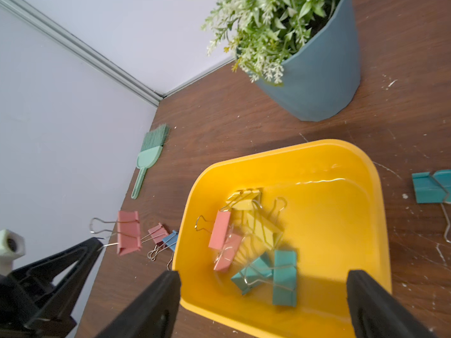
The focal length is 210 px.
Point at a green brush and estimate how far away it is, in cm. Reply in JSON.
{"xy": [154, 140], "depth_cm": 62.1}
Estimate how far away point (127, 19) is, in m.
0.504
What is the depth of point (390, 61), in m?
0.280
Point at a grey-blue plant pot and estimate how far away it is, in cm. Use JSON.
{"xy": [321, 79], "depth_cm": 22.4}
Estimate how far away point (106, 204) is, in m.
0.592
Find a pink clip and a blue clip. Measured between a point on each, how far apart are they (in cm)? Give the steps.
Pink clip: at (220, 228), depth: about 31.1 cm
Blue clip: at (285, 257), depth: about 24.4 cm
Difference across the image: about 8.6 cm
Depth difference = 31.1 - 24.4 = 6.7 cm
Total distance = sqrt(difference across the image^2 + depth difference^2) = sqrt(8.6^2 + 6.7^2) = 10.9 cm
